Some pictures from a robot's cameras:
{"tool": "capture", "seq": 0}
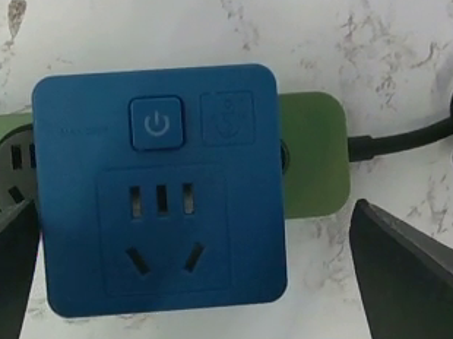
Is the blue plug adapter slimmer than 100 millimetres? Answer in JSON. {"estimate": true}
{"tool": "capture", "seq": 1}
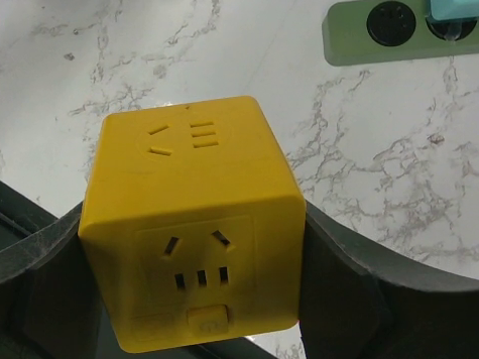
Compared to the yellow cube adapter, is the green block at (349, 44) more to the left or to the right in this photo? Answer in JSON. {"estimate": "right"}
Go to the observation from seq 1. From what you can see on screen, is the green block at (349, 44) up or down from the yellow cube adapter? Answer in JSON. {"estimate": "up"}
